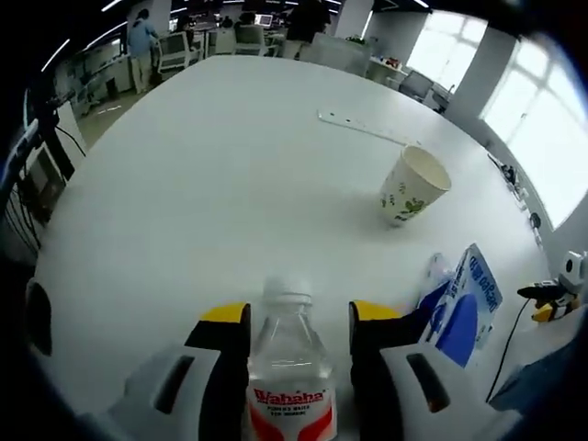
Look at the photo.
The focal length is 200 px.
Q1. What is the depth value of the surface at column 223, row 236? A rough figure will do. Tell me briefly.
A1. 7 in from the camera.

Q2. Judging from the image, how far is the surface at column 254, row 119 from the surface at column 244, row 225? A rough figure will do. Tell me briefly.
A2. That's roughly 8 in.

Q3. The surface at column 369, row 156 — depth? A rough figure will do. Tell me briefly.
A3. Estimated at 12 in.

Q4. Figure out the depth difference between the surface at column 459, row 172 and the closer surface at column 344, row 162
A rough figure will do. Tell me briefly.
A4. 5 in.

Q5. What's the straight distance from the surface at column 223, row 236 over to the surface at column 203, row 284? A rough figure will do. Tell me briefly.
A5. Straight line: 2 in.

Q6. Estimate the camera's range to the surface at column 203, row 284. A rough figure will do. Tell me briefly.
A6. 6 in or so.

